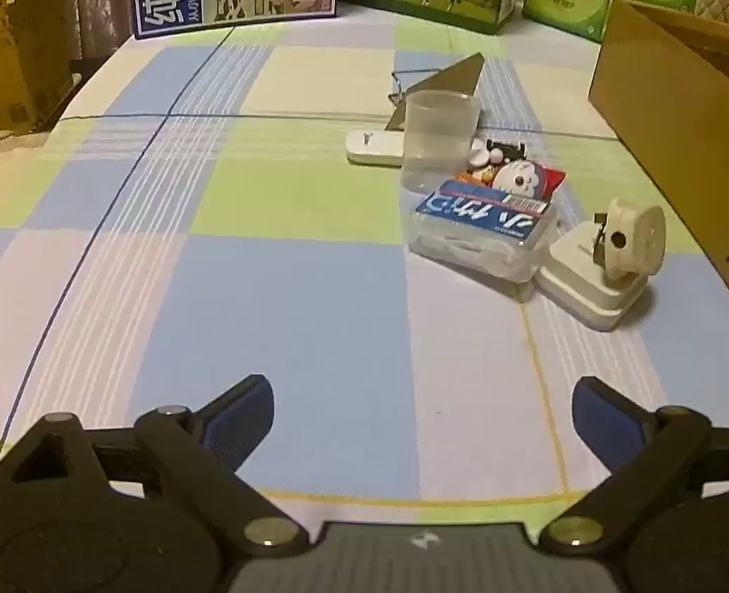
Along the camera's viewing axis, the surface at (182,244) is 33.0 centimeters out.
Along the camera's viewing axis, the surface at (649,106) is 39.5 centimeters out.
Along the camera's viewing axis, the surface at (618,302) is 28.0 centimeters out.
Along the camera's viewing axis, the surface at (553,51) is 60.7 centimeters out.
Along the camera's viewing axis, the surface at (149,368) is 26.3 centimeters out.
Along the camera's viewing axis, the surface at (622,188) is 40.2 centimeters out.
